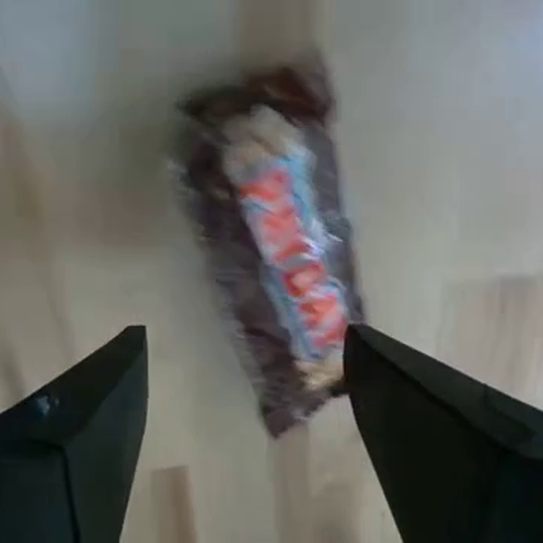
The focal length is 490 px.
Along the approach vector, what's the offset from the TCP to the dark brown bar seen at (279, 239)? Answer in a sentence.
The gripper's remaining advance to be level with the dark brown bar seen at (279, 239) is 0.024 meters.
